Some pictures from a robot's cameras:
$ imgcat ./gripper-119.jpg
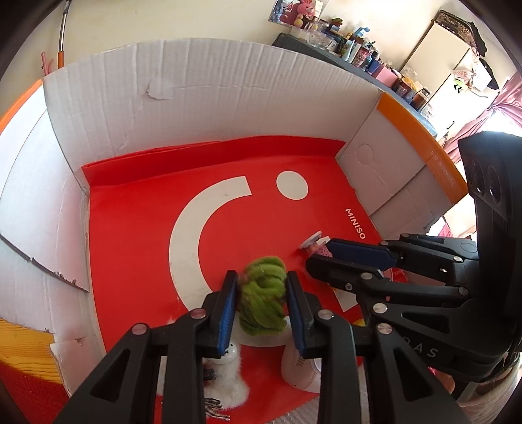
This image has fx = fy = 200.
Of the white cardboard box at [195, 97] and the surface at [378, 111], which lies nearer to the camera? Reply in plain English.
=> In this photo, of the white cardboard box at [195, 97] and the surface at [378, 111], the one closer to the camera is the white cardboard box at [195, 97].
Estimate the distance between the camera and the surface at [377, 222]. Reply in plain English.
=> As far as I can tell, the surface at [377, 222] is 193 mm from the camera.
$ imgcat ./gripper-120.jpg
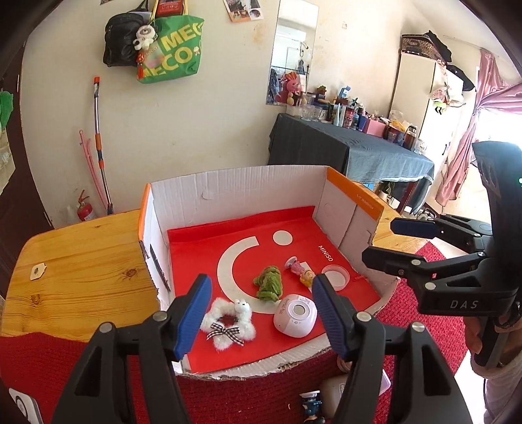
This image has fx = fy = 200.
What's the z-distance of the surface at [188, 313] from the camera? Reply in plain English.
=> The camera sees the surface at [188, 313] at a depth of 79 mm.
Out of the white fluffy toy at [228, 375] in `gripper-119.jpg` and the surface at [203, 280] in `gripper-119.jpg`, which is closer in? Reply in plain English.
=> In the comparison between the white fluffy toy at [228, 375] in `gripper-119.jpg` and the surface at [203, 280] in `gripper-119.jpg`, the closer to the camera is the white fluffy toy at [228, 375] in `gripper-119.jpg`.
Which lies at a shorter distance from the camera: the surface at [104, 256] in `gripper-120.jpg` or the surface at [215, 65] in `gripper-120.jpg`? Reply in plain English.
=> Depth-wise, of the surface at [104, 256] in `gripper-120.jpg` and the surface at [215, 65] in `gripper-120.jpg`, the nearer is the surface at [104, 256] in `gripper-120.jpg`.
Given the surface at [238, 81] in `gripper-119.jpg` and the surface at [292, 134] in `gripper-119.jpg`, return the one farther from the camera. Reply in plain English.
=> Comparing how far the surface at [238, 81] in `gripper-119.jpg` and the surface at [292, 134] in `gripper-119.jpg` are from the camera, the farther is the surface at [292, 134] in `gripper-119.jpg`.
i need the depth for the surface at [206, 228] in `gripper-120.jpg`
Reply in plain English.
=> From where the picture was taken, the surface at [206, 228] in `gripper-120.jpg` is about 293 mm away.
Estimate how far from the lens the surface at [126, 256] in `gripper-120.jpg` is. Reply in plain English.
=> The estimated depth of the surface at [126, 256] in `gripper-120.jpg` from the camera is 265 mm.
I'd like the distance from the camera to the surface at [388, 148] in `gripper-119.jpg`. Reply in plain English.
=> As far as I can tell, the surface at [388, 148] in `gripper-119.jpg` is 159 mm from the camera.
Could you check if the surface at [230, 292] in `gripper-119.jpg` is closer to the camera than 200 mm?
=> yes
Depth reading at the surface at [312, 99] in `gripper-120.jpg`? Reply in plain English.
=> The distance from the camera to the surface at [312, 99] in `gripper-120.jpg` is 1105 mm.
